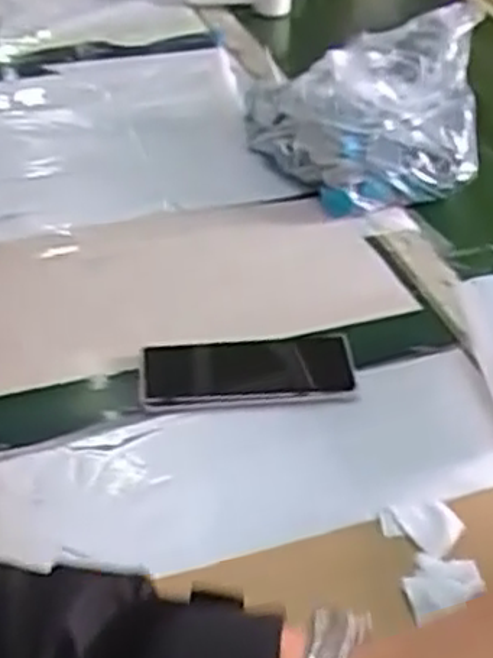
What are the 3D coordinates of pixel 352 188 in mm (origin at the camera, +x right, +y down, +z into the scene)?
(102, -134, 885)

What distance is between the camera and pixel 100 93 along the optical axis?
112.2 cm

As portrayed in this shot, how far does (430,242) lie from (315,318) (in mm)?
176

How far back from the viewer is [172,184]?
0.972 meters

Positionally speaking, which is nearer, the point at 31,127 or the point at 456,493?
the point at 456,493

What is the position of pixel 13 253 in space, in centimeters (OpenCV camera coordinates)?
(-20.6, -6.6, 84.1)

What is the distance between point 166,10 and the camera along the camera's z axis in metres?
1.426

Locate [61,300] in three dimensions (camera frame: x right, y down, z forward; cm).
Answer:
(-15.3, -2.3, 78.1)

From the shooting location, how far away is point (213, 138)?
102.9cm

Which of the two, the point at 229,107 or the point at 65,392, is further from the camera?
the point at 229,107

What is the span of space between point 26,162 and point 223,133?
8.33 inches

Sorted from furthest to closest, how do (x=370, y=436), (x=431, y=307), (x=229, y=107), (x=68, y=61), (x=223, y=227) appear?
(x=68, y=61)
(x=229, y=107)
(x=223, y=227)
(x=431, y=307)
(x=370, y=436)

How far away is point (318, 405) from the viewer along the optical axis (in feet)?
2.197

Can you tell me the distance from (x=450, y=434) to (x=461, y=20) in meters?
0.478

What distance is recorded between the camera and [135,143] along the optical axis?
3.379 feet

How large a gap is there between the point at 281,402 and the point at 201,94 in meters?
0.577

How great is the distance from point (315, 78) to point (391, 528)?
52.9cm

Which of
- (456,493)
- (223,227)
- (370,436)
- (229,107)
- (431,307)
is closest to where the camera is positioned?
(456,493)

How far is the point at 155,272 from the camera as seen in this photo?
80.3 centimetres

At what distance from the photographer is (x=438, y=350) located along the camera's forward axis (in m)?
0.731

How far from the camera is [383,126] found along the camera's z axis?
3.068ft

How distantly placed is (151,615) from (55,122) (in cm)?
82.7

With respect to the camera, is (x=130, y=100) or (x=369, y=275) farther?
(x=130, y=100)
